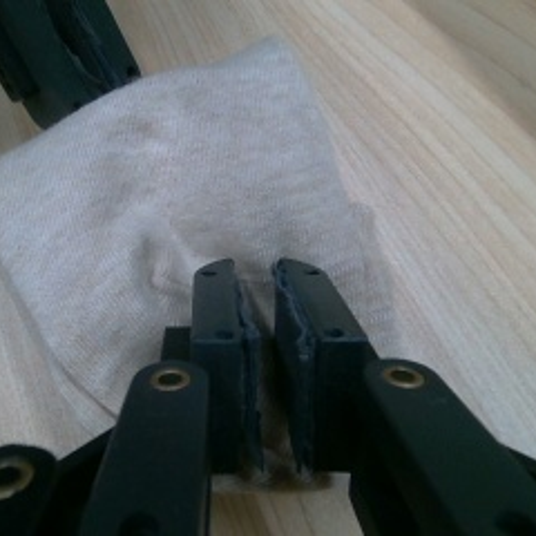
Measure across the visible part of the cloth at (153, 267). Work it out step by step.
Real size ≈ 6.8 cm
Edges: (31, 324), (339, 181)
Apparent size = sqrt((339 - 31)^2 + (324 - 181)^2) = 340 px
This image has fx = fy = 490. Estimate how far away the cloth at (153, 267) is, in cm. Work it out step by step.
Depth = focal length * real size / apparent size = 490 * 6.8 / 340 = 9.8 cm
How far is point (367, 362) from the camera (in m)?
0.069
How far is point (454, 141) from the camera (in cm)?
14.4
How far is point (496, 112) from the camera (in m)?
0.148
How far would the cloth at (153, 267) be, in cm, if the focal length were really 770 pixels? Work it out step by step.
Depth = focal length * real size / apparent size = 770 * 6.8 / 340 = 15.4 cm
